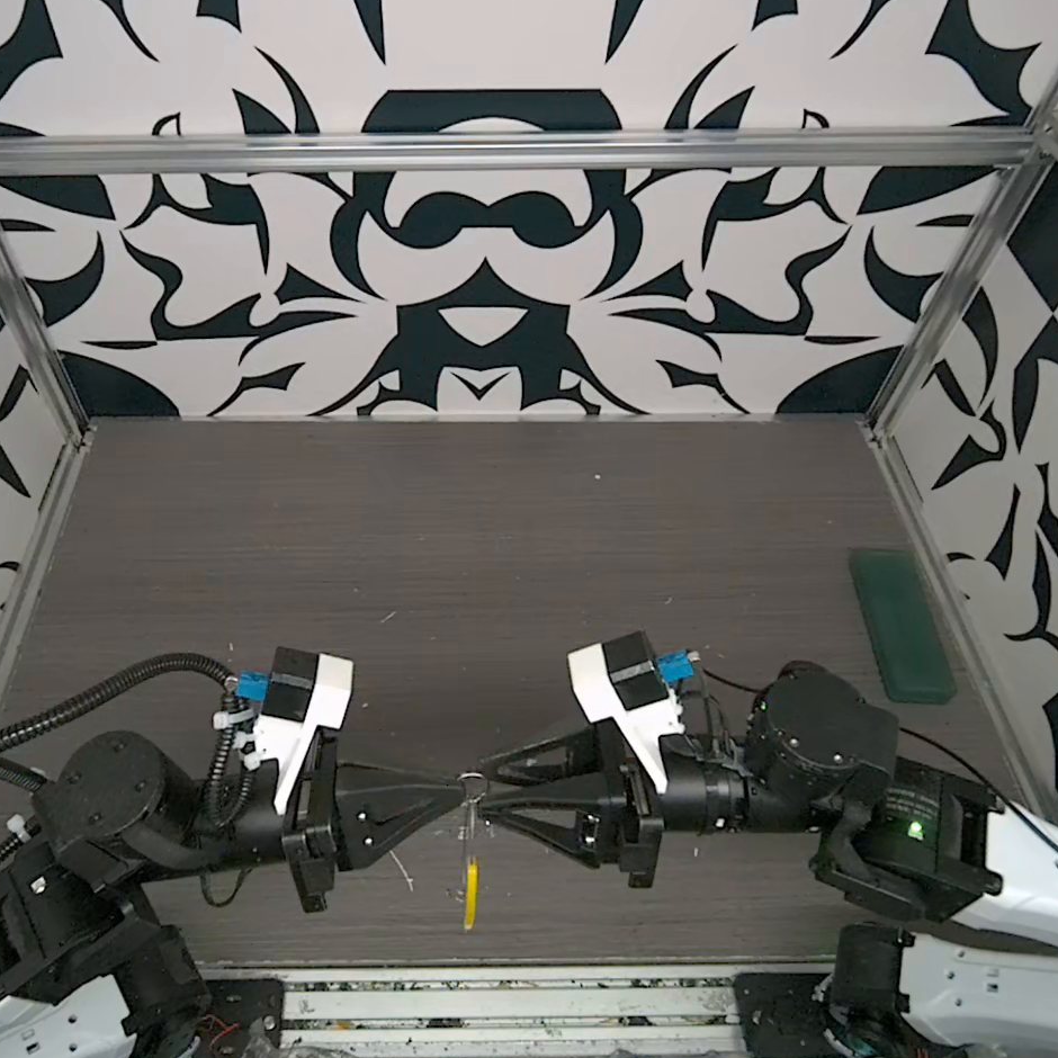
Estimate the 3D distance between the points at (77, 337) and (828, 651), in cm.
104.4
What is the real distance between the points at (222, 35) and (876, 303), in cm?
86.5
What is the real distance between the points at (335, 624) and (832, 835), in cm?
64.8
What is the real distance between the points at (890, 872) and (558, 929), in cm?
41.8
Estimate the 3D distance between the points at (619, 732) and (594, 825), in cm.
7.2
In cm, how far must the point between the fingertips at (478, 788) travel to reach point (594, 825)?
7.2
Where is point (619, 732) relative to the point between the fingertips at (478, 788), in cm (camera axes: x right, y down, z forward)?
7.5, -4.9, -5.5
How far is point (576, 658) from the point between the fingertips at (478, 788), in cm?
11.2
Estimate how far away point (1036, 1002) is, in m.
0.571
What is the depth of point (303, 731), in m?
0.476
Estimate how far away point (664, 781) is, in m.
0.485
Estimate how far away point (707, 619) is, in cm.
103.1
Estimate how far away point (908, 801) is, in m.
0.488
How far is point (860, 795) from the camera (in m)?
0.458
